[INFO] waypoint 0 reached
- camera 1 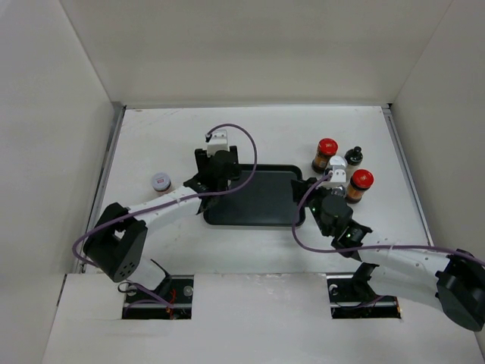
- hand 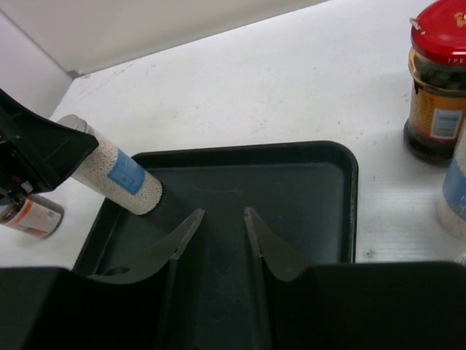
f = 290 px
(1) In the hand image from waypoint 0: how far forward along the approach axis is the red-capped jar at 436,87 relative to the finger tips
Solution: 4 inches
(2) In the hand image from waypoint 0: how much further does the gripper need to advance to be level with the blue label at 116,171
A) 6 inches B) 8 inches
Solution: A
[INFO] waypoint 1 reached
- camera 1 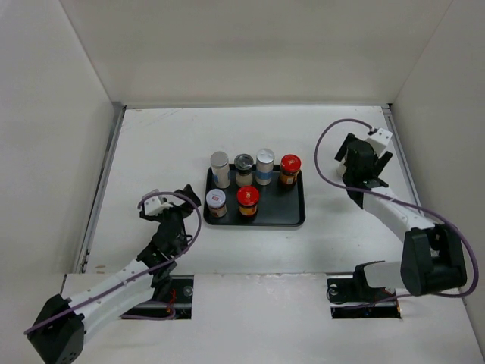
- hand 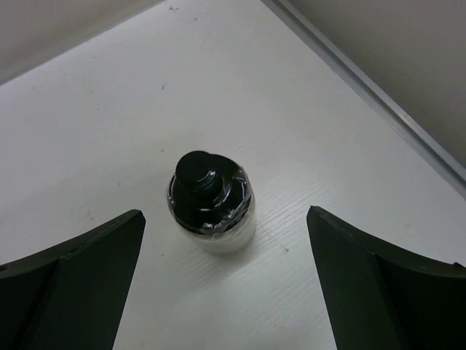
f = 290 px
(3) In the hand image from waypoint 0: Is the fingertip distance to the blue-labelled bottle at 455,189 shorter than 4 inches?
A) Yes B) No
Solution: B
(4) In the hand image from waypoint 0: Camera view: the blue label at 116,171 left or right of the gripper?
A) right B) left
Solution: B
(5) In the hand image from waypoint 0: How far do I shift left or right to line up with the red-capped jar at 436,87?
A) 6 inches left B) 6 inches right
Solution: B
